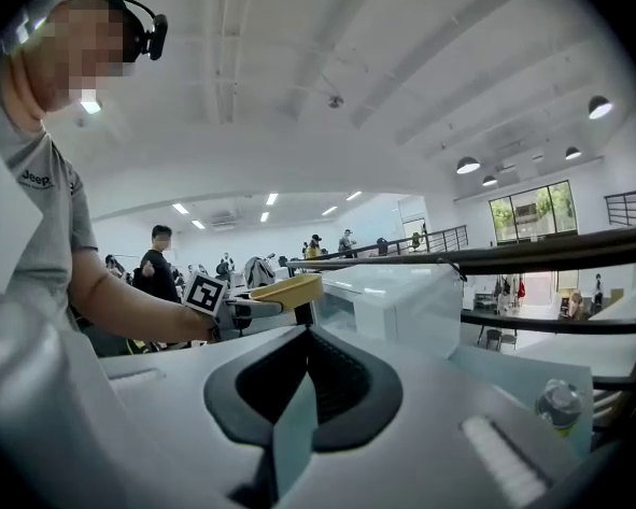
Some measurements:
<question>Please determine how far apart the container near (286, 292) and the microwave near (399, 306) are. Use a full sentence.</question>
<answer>The estimated distance from the microwave near (399, 306) to the container near (286, 292) is 0.21 meters.</answer>
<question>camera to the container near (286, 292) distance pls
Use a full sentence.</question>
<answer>The picture puts the container near (286, 292) at a depth of 0.31 meters.</answer>
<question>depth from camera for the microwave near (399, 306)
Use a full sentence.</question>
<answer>The distance from the camera to the microwave near (399, 306) comes out to 0.26 meters.</answer>
